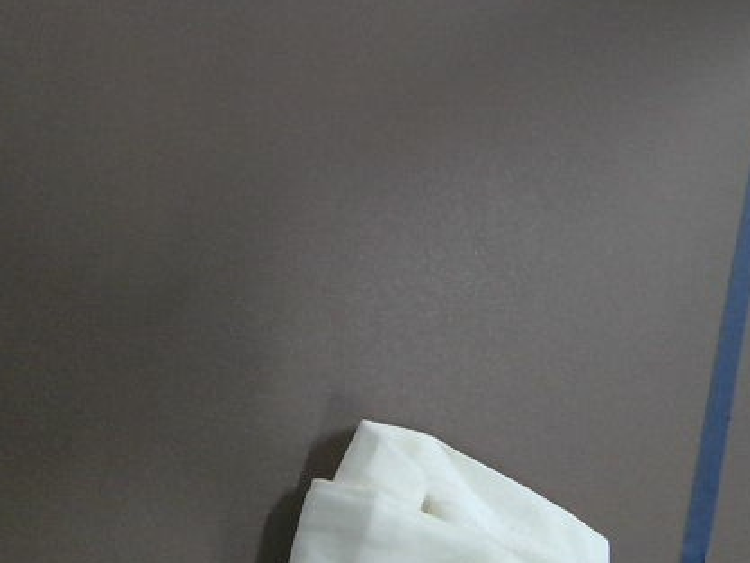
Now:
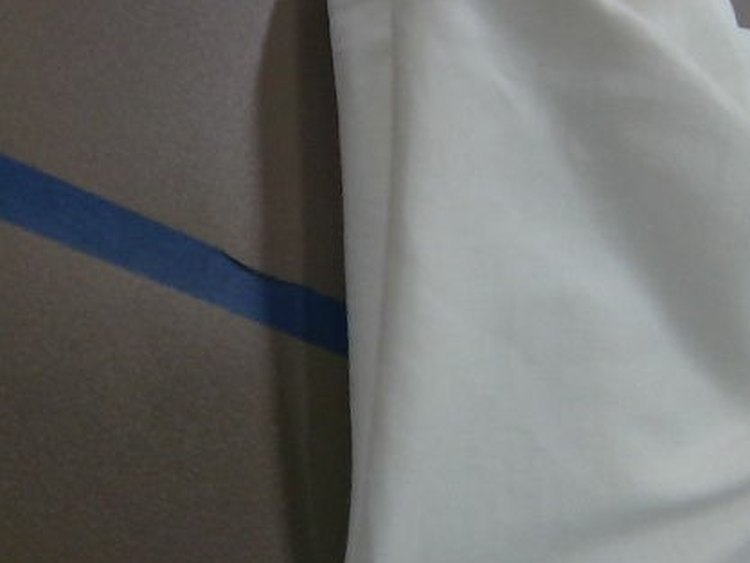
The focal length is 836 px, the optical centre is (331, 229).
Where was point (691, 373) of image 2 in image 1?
out of view
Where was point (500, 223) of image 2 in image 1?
out of view
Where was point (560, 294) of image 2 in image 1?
out of view
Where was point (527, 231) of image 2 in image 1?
out of view
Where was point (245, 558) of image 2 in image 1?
out of view
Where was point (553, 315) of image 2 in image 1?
out of view
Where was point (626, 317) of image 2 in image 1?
out of view
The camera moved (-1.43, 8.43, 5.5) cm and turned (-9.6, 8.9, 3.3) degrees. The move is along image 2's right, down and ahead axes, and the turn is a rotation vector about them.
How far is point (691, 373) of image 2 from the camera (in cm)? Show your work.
Match in image 1: out of view, so can't triangulate
Estimated depth ≈ 20.4 cm
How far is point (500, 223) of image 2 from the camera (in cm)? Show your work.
Match in image 1: out of view, so can't triangulate
Estimated depth ≈ 18.0 cm
